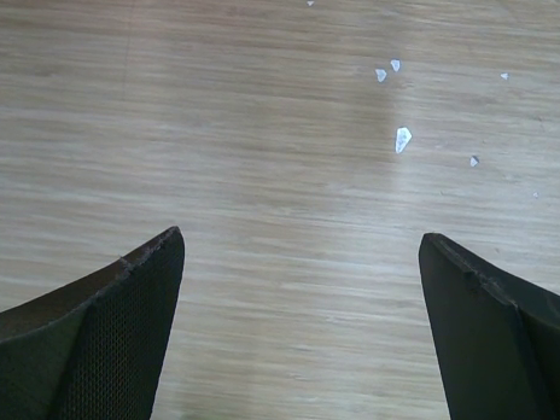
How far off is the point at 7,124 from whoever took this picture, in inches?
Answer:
The point at 7,124 appears at a camera distance of 12.4 in.
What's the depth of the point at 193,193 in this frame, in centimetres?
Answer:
The point at 193,193 appears at a camera distance of 31.1 cm.
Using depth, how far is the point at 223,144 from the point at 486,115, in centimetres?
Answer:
The Euclidean distance from the point at 223,144 to the point at 486,115 measures 16.3 cm.
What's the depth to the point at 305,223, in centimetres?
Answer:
The camera is separated from the point at 305,223 by 30.7 cm.
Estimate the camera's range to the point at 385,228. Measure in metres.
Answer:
The camera sees the point at 385,228 at a depth of 0.301 m.
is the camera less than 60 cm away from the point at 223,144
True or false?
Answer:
true
